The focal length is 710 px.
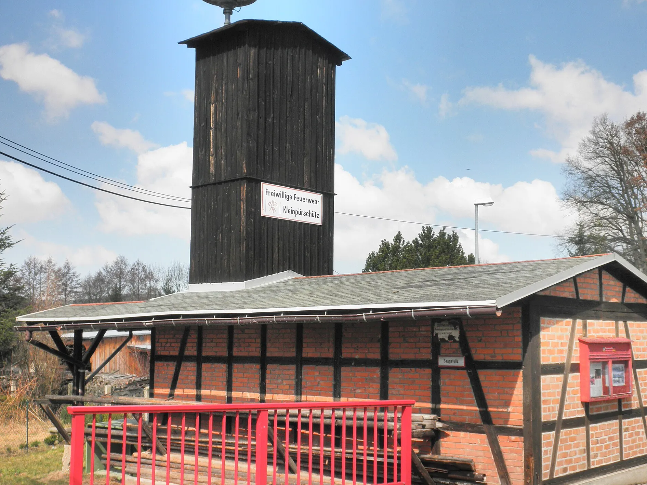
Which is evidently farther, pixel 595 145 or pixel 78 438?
pixel 595 145

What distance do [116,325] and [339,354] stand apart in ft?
12.8

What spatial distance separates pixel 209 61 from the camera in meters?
16.5

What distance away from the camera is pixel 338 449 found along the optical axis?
28.3 feet

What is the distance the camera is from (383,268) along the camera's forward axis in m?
36.3

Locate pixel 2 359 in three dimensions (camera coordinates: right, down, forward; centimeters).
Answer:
(-1100, 399, 2427)

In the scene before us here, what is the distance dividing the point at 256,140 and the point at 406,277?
18.3 ft

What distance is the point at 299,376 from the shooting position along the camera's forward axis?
1059cm

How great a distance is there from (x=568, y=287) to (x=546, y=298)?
0.67 meters

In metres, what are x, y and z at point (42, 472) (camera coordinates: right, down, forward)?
(-4.89, 4.00, 12.36)

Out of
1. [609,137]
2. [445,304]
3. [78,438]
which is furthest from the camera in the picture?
[609,137]

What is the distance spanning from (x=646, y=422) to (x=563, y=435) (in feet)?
8.76

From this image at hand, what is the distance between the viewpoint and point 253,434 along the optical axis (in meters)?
11.4

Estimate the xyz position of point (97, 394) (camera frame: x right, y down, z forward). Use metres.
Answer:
(-6.90, 4.65, 21.64)

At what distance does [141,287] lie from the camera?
65.5 meters

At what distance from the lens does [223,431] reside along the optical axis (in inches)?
290

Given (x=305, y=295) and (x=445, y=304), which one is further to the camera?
(x=305, y=295)

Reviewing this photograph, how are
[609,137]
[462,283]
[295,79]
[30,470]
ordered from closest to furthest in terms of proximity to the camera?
[462,283] < [30,470] < [295,79] < [609,137]

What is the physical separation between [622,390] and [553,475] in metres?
2.01

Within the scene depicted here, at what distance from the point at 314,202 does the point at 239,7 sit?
18.6ft

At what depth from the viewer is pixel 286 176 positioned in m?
16.0

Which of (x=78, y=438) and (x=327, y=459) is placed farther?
(x=327, y=459)

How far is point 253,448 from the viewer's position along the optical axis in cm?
1077
